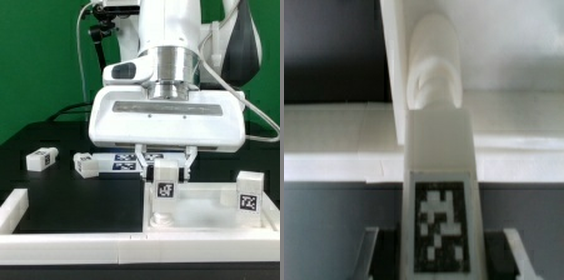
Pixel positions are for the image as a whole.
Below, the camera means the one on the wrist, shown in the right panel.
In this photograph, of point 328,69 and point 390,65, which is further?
point 328,69

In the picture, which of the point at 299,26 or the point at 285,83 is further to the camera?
the point at 285,83

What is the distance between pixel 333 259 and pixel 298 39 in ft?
0.769

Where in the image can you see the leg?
(437, 163)

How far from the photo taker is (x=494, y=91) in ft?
0.493

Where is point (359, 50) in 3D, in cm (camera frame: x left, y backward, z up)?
(4.8, -14.3, 3.5)

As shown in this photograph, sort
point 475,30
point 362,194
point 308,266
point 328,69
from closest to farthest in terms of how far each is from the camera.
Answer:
point 475,30 → point 328,69 → point 362,194 → point 308,266

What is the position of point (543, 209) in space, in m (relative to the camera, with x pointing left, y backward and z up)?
(-0.134, -0.226, -0.046)

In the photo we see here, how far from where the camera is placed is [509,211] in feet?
0.758

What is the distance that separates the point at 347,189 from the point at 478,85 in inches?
6.26

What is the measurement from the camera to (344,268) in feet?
1.071

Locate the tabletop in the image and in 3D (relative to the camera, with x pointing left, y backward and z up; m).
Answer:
(334,131), at (0.071, -0.154, 0.003)

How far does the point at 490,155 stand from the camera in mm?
139

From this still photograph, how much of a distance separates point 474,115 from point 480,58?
0.023m

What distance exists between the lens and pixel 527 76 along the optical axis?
0.143 metres

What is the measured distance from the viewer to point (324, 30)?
0.137 m

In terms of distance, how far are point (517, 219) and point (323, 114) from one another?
0.217 meters

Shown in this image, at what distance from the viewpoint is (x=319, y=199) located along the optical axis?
0.776ft

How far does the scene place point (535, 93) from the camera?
0.482 feet
